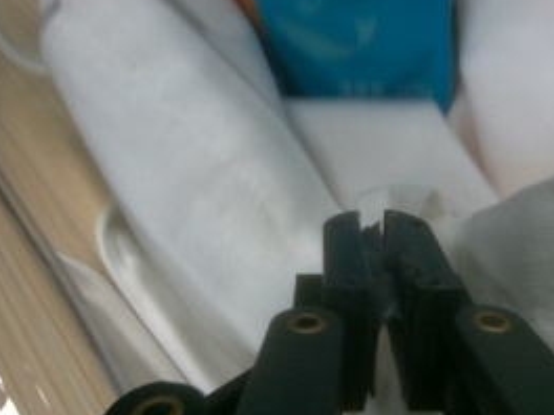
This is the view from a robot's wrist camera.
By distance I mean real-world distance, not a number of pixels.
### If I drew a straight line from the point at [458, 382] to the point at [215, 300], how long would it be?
7.3cm

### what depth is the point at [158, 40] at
16.0cm

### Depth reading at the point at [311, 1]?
15.2cm

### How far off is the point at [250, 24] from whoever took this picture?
17.6cm

